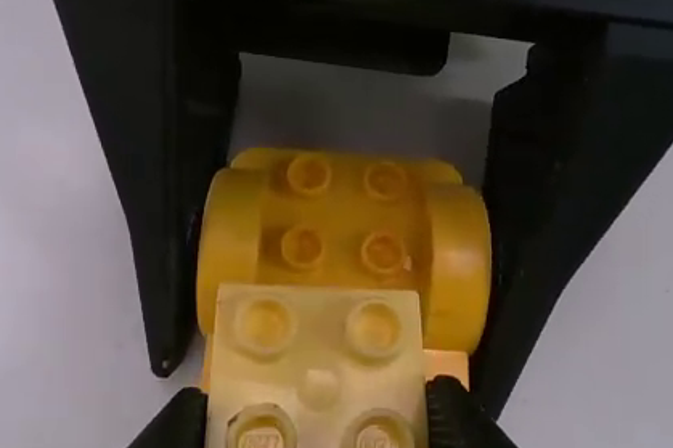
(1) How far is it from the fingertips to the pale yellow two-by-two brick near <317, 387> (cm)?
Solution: 0.6 centimeters
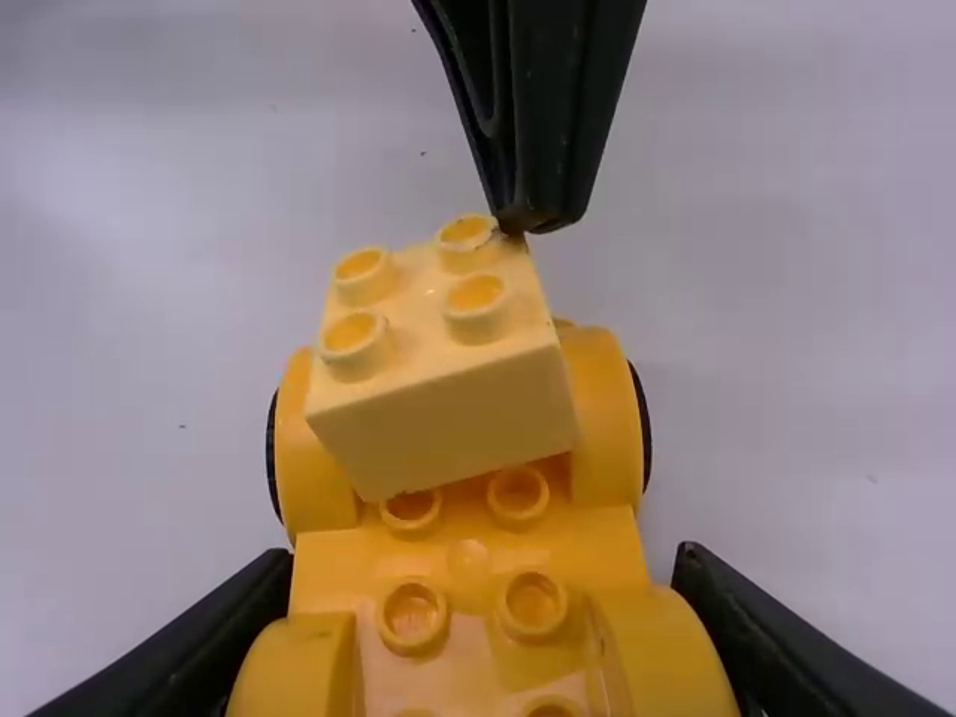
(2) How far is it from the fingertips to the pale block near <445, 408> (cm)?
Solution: 3.6 centimeters
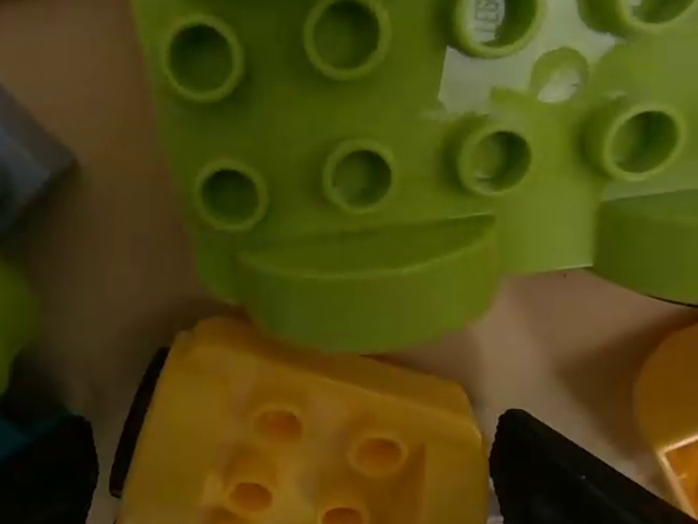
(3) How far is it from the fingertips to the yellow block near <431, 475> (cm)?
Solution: 2.5 centimeters
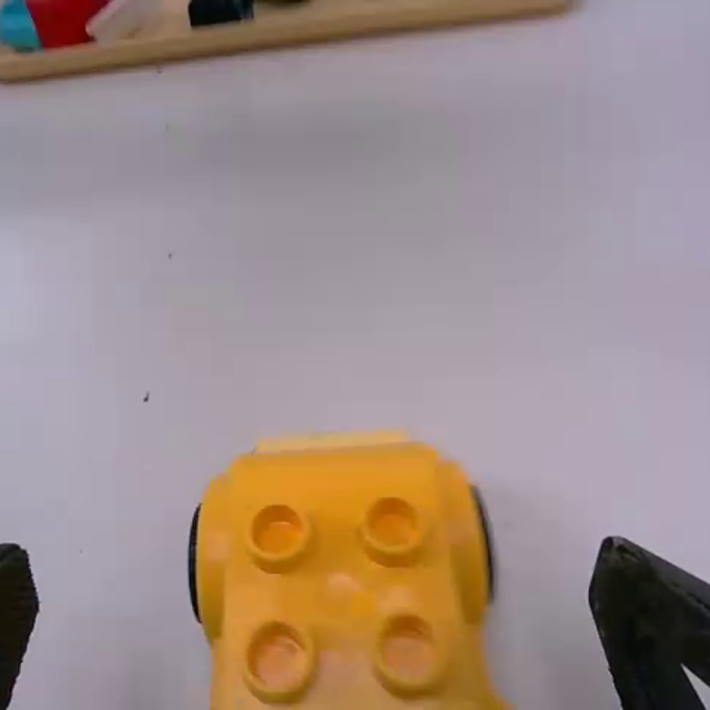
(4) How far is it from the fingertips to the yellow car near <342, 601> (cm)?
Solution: 1.6 centimeters
